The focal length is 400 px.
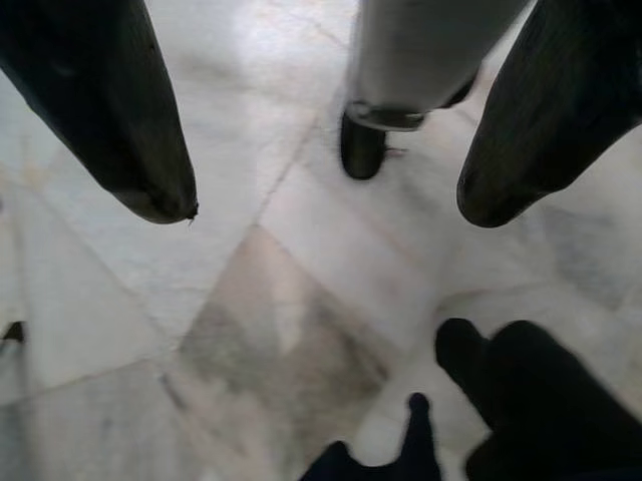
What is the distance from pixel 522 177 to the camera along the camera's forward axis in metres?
0.078

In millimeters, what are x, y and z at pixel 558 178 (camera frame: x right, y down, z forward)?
(43, -12, 73)

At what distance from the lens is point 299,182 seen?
61.5 cm

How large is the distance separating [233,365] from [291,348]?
0.097 metres

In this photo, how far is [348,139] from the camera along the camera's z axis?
58.2 cm

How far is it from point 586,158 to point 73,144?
3.34 inches

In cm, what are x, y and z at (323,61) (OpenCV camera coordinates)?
(-0.1, -28.1, 60.8)

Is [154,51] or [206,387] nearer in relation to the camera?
[154,51]

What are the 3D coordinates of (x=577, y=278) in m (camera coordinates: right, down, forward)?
(0.386, 0.049, 0.609)

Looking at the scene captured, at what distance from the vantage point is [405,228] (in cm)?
61.2

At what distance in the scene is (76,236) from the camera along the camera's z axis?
636 mm

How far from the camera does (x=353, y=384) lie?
62.3 centimetres

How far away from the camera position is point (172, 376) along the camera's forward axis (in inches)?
24.93

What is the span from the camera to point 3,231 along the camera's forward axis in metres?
0.641

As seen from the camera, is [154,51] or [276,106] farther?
[276,106]

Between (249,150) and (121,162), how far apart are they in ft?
1.878

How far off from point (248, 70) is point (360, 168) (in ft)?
0.759

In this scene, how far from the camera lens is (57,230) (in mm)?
637

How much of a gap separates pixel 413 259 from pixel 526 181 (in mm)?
545

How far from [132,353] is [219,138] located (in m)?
0.368
